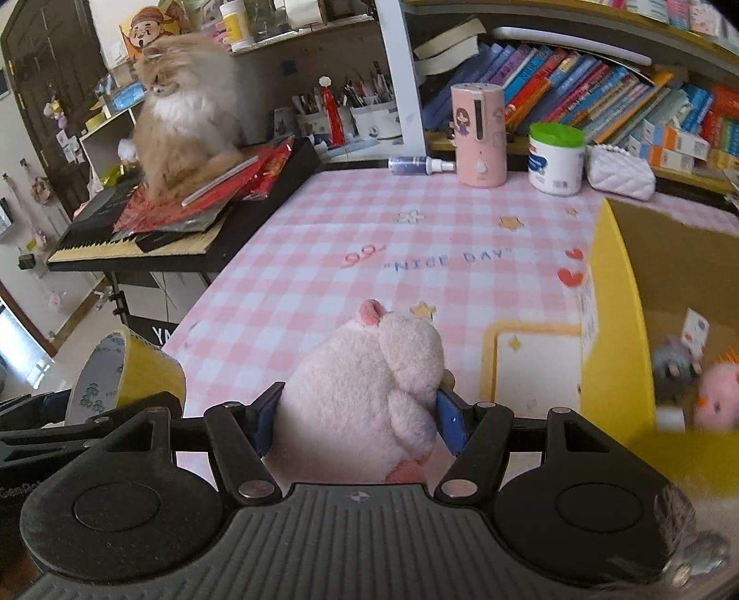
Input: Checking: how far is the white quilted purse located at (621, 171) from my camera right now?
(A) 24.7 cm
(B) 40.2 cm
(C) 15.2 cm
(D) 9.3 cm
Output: B
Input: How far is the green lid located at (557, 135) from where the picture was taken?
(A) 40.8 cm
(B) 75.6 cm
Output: A
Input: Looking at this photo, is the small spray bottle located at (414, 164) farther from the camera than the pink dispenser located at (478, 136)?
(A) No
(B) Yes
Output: B
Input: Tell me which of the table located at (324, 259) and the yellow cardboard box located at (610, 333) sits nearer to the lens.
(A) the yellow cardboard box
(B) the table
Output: A
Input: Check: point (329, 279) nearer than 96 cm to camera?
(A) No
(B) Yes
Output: B
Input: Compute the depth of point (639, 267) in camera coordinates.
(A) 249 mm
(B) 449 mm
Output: A
